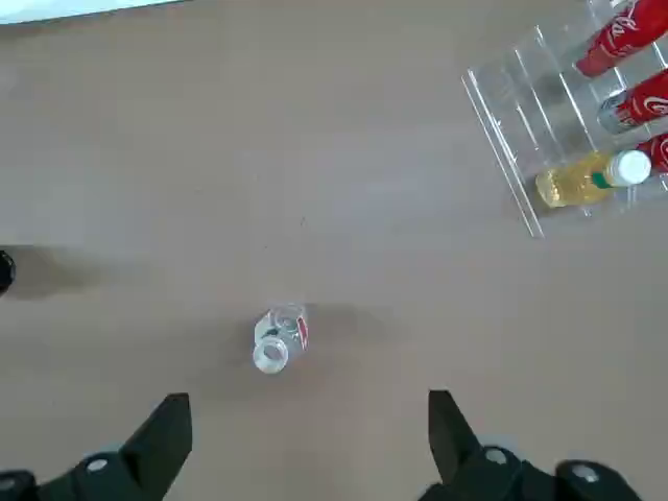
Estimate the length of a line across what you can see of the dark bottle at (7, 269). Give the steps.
Real size ≈ 5.9 cm
Edge pixels: (7, 254), (7, 289)
Size in pixels = 289 - 254 = 35 px
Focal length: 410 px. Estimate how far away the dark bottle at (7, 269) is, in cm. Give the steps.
Distance from the camera = focal length * real size / size in pixels = 410 * 5.9 / 35 = 69.1 cm
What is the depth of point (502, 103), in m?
0.654
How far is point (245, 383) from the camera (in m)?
0.675
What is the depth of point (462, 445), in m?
0.106
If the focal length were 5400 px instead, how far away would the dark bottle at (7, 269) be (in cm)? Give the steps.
Distance from the camera = focal length * real size / size in pixels = 5400 * 5.9 / 35 = 910.3 cm
